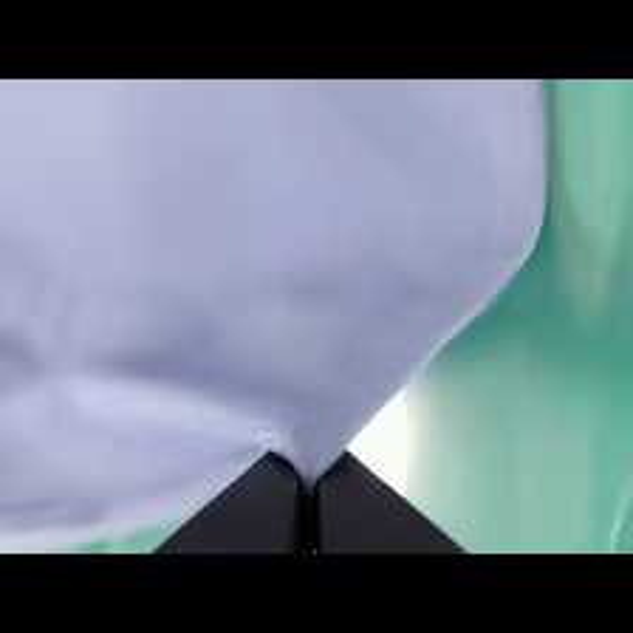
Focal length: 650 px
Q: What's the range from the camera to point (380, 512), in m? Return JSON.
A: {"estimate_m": 0.118}
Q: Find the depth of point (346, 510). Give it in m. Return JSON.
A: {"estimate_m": 0.121}
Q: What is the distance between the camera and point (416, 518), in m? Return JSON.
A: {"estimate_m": 0.117}
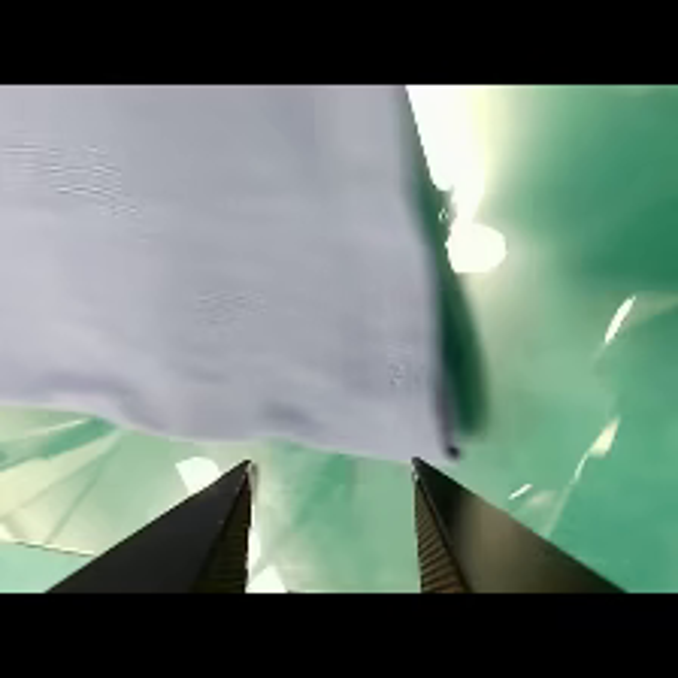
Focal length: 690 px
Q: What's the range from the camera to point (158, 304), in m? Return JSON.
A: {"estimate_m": 0.279}
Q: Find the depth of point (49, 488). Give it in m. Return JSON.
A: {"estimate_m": 0.428}
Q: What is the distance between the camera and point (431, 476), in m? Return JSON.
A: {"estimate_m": 0.157}
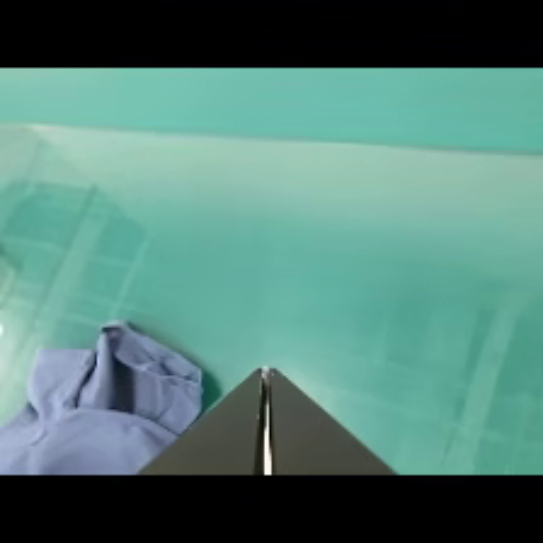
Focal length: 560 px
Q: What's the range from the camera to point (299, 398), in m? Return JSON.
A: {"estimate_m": 0.144}
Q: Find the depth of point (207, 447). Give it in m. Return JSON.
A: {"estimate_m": 0.115}
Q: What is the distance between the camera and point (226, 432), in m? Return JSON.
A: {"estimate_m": 0.122}
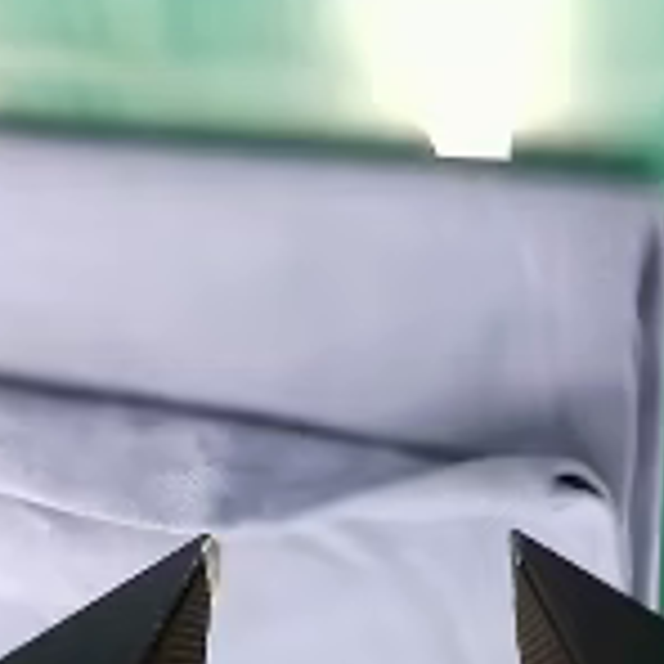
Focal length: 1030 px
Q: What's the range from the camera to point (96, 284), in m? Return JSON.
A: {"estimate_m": 0.296}
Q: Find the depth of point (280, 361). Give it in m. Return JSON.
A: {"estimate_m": 0.281}
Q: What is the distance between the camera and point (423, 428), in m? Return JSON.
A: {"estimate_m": 0.270}
